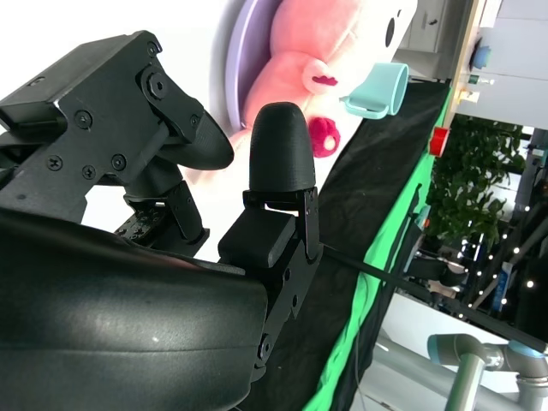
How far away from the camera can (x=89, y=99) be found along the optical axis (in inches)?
2.81

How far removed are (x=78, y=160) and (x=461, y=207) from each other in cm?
378.6

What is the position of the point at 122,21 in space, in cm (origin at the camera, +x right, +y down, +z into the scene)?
(-9.4, -11.4, 20.5)

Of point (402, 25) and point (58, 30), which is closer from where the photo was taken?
point (58, 30)

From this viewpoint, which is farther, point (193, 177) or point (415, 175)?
point (415, 175)

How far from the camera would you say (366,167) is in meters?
0.96

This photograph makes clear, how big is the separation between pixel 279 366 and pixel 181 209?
69.3cm

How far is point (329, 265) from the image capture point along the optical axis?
83.7 cm

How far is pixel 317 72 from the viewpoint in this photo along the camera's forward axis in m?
0.26

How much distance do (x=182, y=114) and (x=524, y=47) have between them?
2308 millimetres

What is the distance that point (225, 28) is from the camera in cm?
28.2

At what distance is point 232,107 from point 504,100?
7.425ft

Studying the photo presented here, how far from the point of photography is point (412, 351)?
56.63 inches

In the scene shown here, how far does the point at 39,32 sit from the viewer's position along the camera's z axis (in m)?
0.17

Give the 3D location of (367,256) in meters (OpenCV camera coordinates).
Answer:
(0.232, 0.123, 0.857)

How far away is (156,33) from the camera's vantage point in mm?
225

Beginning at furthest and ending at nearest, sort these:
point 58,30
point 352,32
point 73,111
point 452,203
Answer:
point 452,203 → point 352,32 → point 58,30 → point 73,111

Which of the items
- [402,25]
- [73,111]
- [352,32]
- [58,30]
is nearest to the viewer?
[73,111]

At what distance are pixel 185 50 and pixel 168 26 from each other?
0.072 ft

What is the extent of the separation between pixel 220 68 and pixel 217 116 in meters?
0.04

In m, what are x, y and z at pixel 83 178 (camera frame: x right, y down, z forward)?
(-0.041, -0.006, 0.071)

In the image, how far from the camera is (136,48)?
0.267 feet
